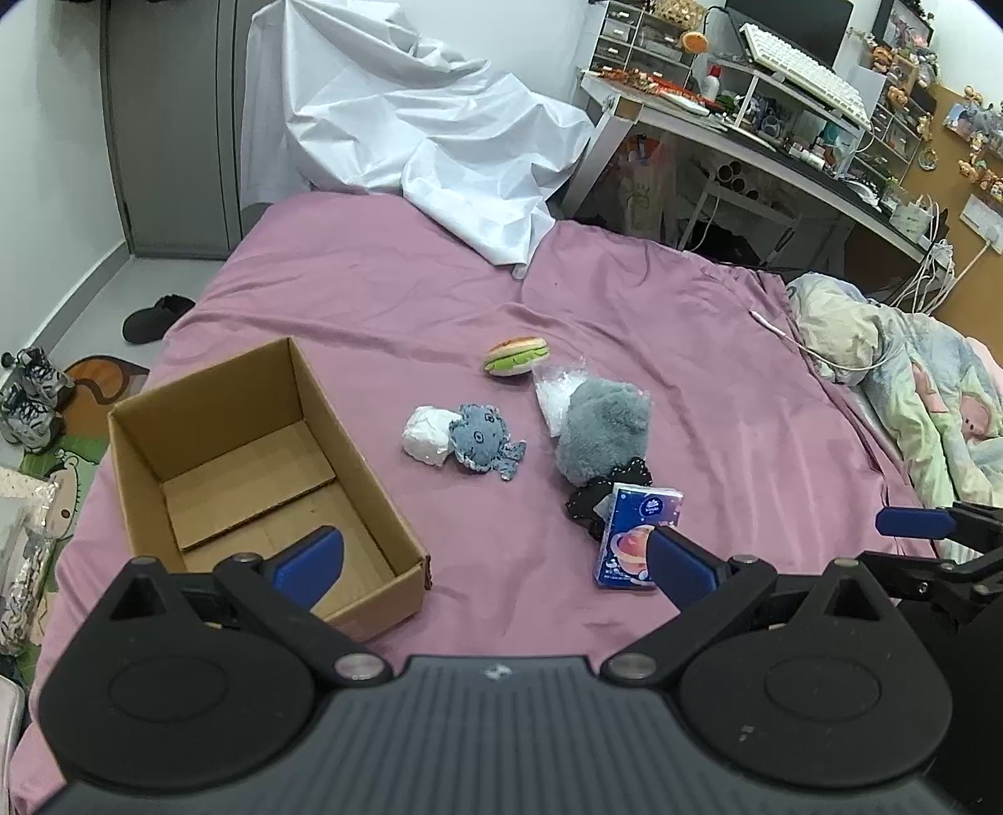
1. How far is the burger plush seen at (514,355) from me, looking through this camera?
The burger plush seen at (514,355) sits about 16.5 inches away.
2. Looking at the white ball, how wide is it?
Just about 1.5 inches.
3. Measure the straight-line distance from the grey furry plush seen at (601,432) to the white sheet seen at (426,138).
My estimate is 25.2 inches.
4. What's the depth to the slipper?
The depth is 37.4 inches.
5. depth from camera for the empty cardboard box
It's 13.1 inches away.
